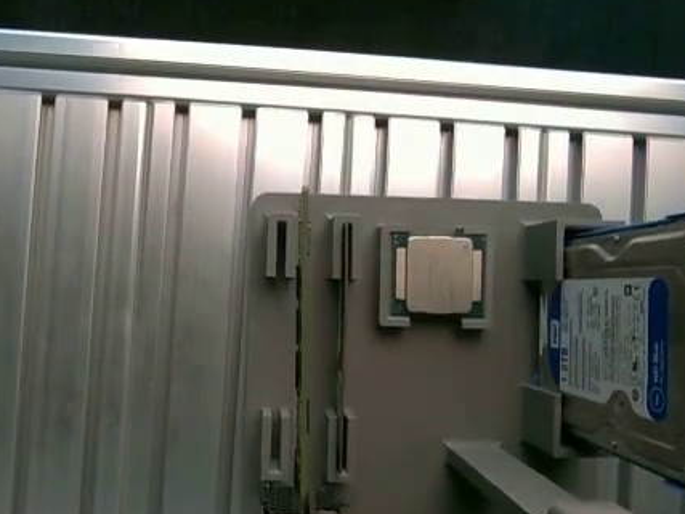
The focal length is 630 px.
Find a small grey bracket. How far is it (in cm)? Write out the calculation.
Location: (281, 225)
Edge pixels: (281, 214), (281, 278)
Apparent size = 278 − 214 = 64 px
True size ≈ 3.6 cm
Depth = focal length × true size ÷ apparent size = 630 × 3.6 ÷ 64 = 35.4 cm
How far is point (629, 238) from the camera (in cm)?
27.7
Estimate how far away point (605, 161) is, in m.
0.380
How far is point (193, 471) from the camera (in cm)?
36.6
